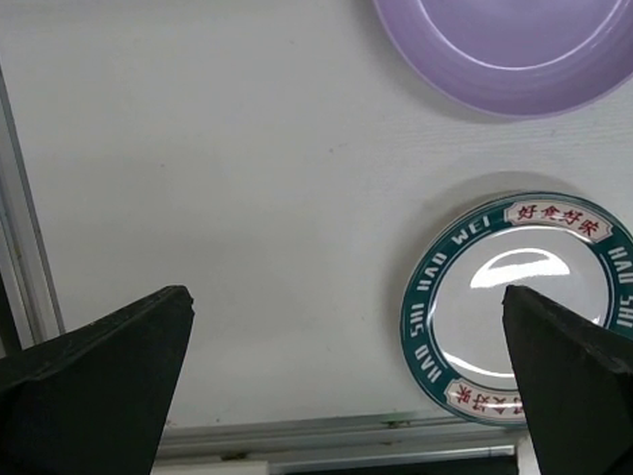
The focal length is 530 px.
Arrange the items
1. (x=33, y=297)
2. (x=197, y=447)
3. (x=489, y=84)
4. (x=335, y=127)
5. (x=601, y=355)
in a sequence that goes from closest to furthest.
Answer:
1. (x=601, y=355)
2. (x=489, y=84)
3. (x=335, y=127)
4. (x=33, y=297)
5. (x=197, y=447)

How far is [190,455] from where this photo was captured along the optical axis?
427mm

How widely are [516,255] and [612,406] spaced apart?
29.5 centimetres

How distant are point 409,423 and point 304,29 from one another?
11.82 inches

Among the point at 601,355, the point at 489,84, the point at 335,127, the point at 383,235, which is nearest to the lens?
the point at 601,355

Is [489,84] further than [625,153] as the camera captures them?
No

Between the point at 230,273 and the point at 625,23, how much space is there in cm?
30.4

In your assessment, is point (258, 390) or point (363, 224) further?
point (258, 390)

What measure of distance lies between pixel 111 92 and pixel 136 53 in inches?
1.17

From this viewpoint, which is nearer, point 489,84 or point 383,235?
point 489,84

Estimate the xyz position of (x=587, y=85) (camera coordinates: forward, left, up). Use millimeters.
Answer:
(312, -168, 94)

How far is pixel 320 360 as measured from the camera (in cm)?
39.7

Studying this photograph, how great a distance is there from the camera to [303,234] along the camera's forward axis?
1.201 feet

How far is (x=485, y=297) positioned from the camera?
0.375 metres

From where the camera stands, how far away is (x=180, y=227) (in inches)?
14.44

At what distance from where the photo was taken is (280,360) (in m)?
0.398

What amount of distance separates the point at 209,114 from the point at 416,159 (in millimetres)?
136

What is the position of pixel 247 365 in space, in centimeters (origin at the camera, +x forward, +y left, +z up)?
(39.9, 5.1, -9.5)

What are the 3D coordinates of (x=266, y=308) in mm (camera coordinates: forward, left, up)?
(384, 35, -51)

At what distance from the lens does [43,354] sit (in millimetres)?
99

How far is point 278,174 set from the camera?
35.3 centimetres

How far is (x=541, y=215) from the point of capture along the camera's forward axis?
13.44 inches

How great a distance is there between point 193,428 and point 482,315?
0.239m
